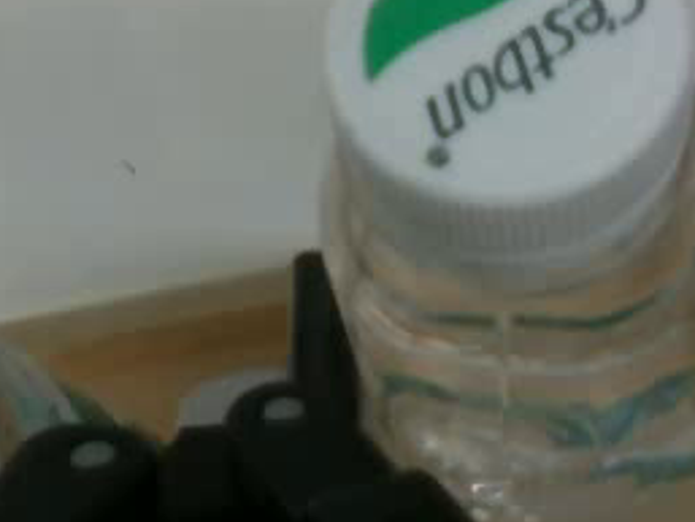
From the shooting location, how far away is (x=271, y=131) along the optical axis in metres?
0.364

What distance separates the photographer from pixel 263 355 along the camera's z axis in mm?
352

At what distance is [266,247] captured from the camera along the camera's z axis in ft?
1.176

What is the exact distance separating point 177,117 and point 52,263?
0.043 metres

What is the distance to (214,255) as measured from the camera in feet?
1.180

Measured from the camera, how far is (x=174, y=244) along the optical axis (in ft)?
1.185

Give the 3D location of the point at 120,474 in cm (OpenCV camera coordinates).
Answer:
(-1.9, 1.7, 13.5)

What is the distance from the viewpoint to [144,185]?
1.198ft

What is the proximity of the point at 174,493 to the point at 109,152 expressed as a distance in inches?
9.17

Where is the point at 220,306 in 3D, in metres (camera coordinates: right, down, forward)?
(-0.027, 0.010, 0.352)

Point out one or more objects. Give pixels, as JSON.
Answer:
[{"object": "bottle", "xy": [531, 217]}]

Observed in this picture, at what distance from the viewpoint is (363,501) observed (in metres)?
0.120

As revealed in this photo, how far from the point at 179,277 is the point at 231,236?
0.067 ft

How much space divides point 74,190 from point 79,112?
0.019m

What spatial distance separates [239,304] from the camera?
35.1cm
